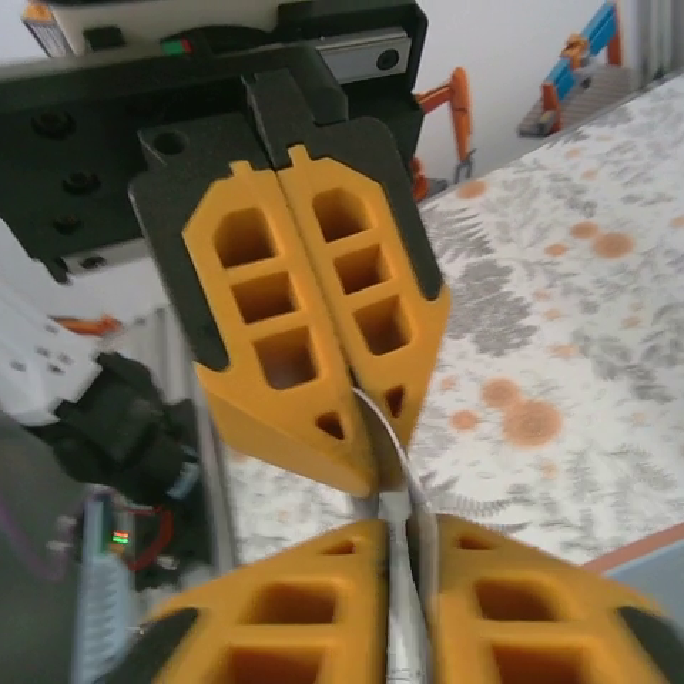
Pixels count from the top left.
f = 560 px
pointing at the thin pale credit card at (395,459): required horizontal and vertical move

2 millimeters to the left; 6 millimeters up

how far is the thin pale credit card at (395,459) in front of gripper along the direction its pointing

roughly 16 millimeters

